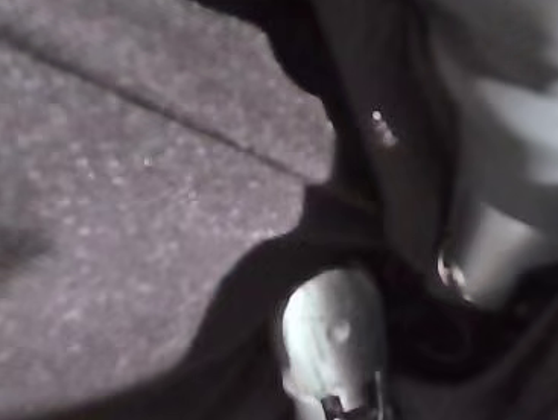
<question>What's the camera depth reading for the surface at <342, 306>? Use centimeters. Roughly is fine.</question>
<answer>9 centimeters</answer>
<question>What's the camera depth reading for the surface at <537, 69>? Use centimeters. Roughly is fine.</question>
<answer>6 centimeters</answer>
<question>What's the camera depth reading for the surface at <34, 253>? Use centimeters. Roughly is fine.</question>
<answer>7 centimeters</answer>
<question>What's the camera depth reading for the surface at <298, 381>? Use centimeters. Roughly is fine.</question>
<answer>9 centimeters</answer>
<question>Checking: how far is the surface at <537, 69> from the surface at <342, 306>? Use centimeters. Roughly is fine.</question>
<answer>5 centimeters</answer>
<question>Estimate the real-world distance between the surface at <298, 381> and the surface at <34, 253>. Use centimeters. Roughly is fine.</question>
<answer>5 centimeters</answer>
